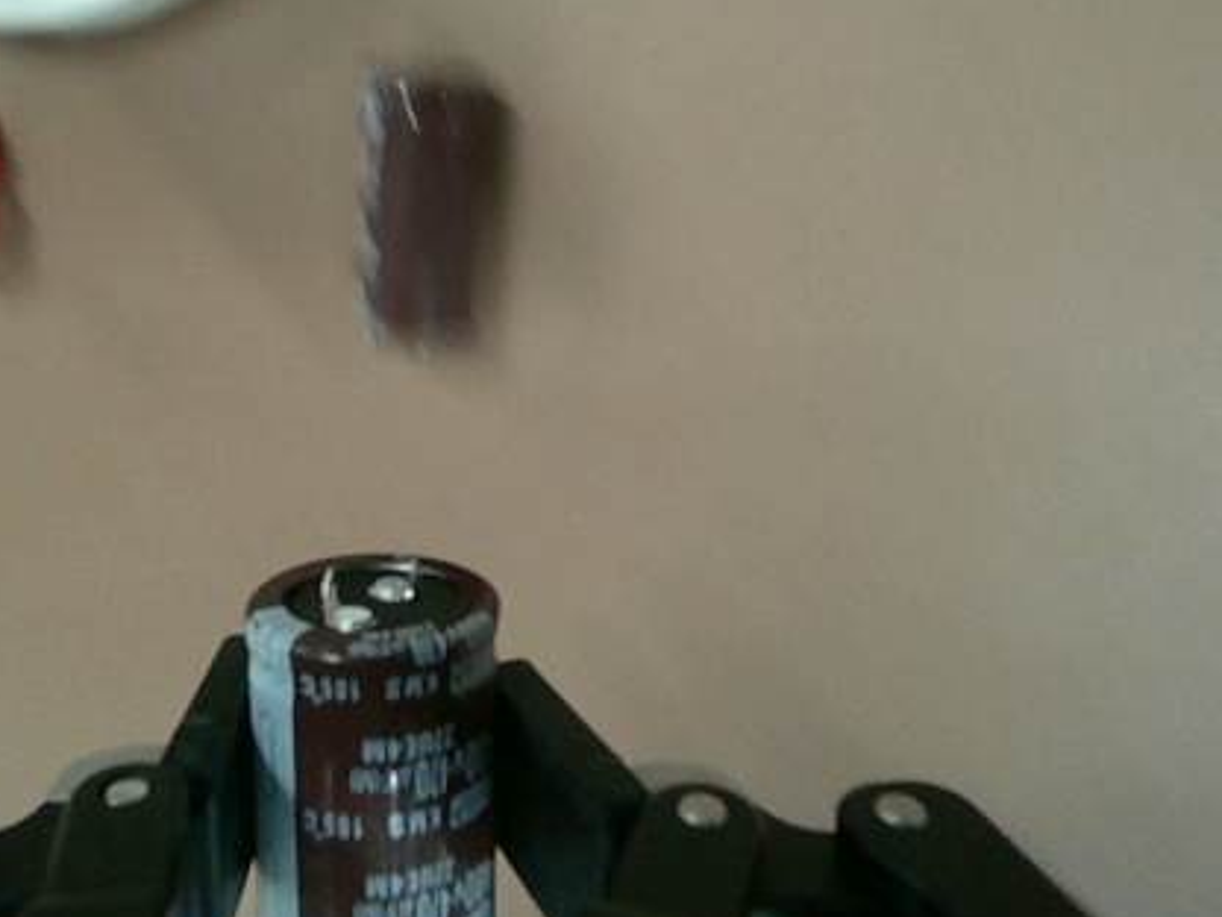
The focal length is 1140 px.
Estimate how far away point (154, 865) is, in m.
0.104
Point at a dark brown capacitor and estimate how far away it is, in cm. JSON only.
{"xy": [430, 124], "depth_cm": 26.0}
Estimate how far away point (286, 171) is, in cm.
29.5
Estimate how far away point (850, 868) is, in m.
0.104
